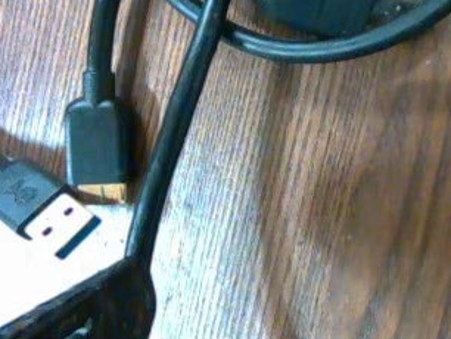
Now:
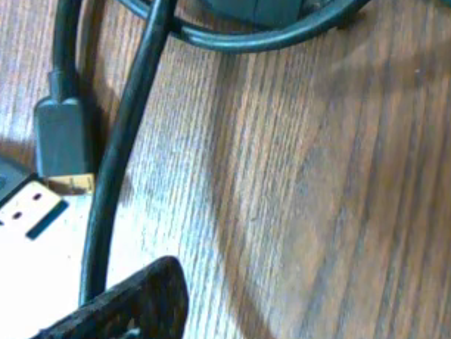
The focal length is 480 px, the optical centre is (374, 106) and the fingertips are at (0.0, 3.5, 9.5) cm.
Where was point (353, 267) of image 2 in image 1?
[408, 300]
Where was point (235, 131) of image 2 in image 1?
[284, 147]
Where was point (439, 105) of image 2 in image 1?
out of view
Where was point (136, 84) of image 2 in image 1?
[183, 94]
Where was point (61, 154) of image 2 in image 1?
[93, 161]
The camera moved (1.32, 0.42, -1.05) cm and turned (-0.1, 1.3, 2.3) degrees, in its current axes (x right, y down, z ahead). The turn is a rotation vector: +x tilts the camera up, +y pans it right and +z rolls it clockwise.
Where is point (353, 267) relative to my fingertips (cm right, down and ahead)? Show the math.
Match in image 1: (408, 300)
Lens distortion: small
Corrected for the turn = (408, 300) rotated by (0.1, -1.3, -2.3) degrees = (405, 297)
Parallax in x = 405 − 353 = 52 px
Pixels from centre = 405 − 374 = 31 px
Depth = (focal length × move right − pixels from centre × move ahead) / parallax = (480 × 1.32 − 31 × (-1.05)) / 52 = (633.6 − (-32.55)) / 52 = 666.15 / 52 = 12.8 cm
Right of the camera = (x − centre x) × depth / focal length = (353 − 374) × 12.8 / 480 = -0.6 cm
Down from the camera = (y − centre y) × depth / focal length = (267 − 106) × 12.8 / 480 = 4.3 cm
Offset = (right, down, depth) − fingertips = (-0.6, 4.3, 12.8) − (0.0, 3.5, 9.5) = (-0.6, 0.8, 3.3) cm
Would closing now pinch that exact spot? no
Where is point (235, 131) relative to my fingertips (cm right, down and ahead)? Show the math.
Match in image 1: (284, 147)
Lens distortion: small
Corrected for the turn = (284, 147) rotated by (0.1, -1.3, -2.3) degrees = (274, 150)
Parallax in x = 274 − 235 = 39 px
Pixels from centre = 274 − 374 = -100 px
Depth = (focal length × move right − pixels from centre × move ahead) / parallax = (480 × 1.32 − (-100) × (-1.05)) / 39 = (633.6 − 105) / 39 = 528.6 / 39 = 13.6 cm
Right of the camera = (x − centre x) × depth / focal length = (235 − 374) × 13.6 / 480 = -3.9 cm
Down from the camera = (y − centre y) × depth / focal length = (131 − 106) × 13.6 / 480 = 0.7 cm
Offset = (right, down, depth) − fingertips = (-3.9, 0.7, 13.6) − (0.0, 3.5, 9.5) = (-3.9, -2.8, 4.1) cm
Would closing now pinch that exact spot? no
